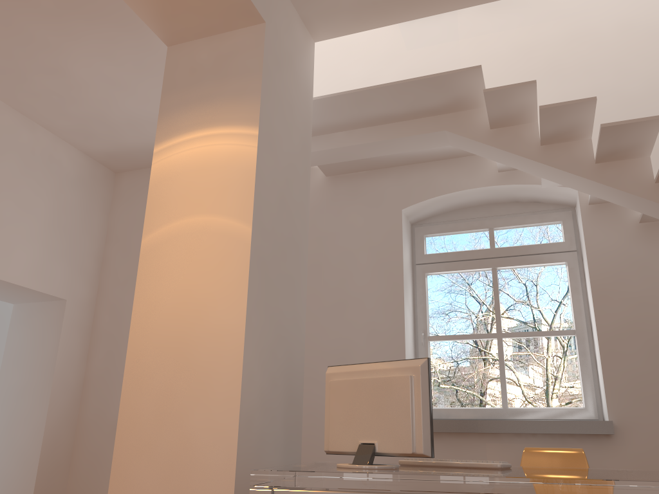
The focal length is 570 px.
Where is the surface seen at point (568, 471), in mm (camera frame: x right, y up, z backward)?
(941, -885, -2245)

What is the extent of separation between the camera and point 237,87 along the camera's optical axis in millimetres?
3019

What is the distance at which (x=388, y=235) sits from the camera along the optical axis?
4553 mm

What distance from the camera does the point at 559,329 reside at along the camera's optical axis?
19.2ft

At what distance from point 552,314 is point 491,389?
1004 mm

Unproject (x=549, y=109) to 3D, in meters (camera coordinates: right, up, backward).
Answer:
(1.26, 0.78, -3.26)

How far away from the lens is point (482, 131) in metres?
3.82

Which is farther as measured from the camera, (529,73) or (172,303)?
(529,73)

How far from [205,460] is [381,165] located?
2938 mm

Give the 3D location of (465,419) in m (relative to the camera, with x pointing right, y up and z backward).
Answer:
(1.01, -1.29, -4.25)

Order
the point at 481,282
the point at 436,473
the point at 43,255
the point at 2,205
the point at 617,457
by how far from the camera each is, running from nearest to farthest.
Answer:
the point at 436,473
the point at 617,457
the point at 2,205
the point at 43,255
the point at 481,282

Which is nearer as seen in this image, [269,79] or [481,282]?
[269,79]

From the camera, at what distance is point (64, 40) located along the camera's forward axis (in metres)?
3.87

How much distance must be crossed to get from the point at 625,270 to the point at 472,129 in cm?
141

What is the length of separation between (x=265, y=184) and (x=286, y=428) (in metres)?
1.23

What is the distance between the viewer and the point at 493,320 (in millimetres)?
6114

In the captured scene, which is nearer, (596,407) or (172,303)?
(172,303)

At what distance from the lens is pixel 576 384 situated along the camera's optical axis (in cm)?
565

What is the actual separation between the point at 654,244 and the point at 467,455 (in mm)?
1906

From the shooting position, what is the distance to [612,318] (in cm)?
380

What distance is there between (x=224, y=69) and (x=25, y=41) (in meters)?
1.76

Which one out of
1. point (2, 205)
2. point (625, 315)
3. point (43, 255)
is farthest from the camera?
point (43, 255)

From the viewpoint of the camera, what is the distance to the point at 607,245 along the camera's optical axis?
3.96 meters
